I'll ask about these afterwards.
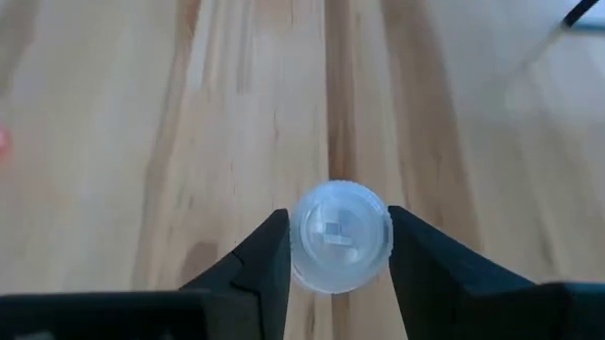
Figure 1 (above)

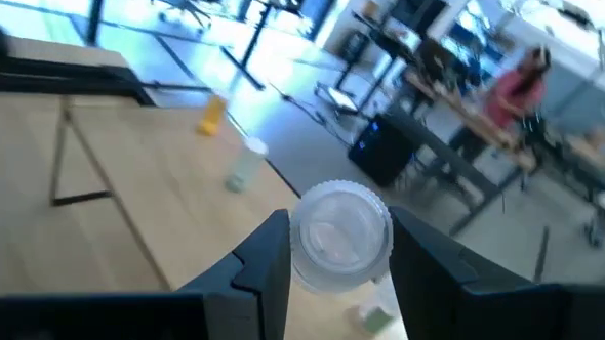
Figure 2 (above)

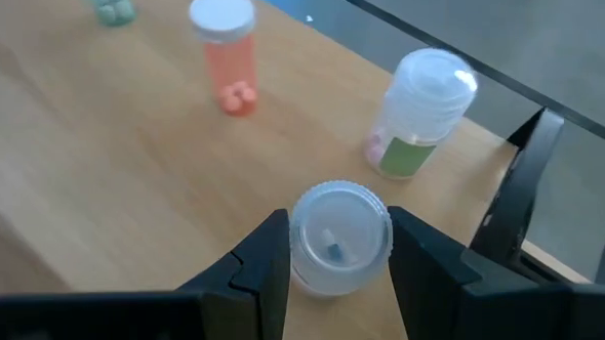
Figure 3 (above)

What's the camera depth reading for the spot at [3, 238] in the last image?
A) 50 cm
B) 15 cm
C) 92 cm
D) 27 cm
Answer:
B
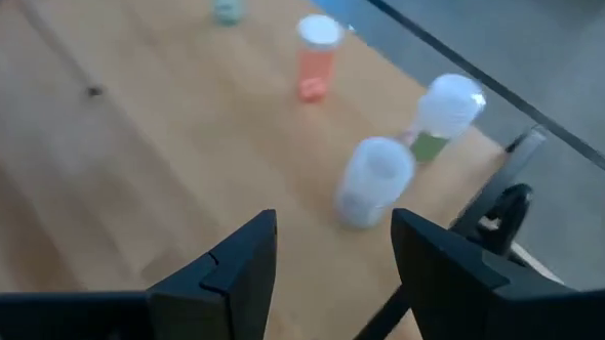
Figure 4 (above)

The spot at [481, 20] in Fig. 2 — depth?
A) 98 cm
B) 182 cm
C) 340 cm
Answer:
C
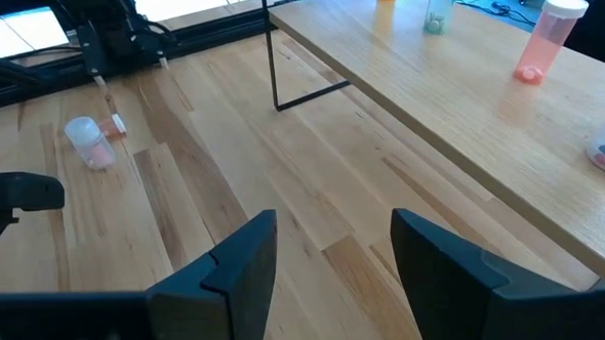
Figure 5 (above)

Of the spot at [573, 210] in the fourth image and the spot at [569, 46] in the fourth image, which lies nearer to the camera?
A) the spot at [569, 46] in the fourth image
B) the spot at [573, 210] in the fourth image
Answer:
B
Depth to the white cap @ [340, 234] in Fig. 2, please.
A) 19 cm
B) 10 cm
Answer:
B
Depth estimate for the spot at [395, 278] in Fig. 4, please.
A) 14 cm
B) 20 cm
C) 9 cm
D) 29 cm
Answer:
B
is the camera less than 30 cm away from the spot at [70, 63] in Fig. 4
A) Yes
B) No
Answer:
B
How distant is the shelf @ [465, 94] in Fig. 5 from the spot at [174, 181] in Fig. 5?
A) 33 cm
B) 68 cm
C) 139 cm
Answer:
A
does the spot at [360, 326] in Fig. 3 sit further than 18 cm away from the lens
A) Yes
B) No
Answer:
B
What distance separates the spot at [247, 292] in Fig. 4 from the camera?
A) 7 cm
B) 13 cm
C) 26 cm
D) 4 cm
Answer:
A
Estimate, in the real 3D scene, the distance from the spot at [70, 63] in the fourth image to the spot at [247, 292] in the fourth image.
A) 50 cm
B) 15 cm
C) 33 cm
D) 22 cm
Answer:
A
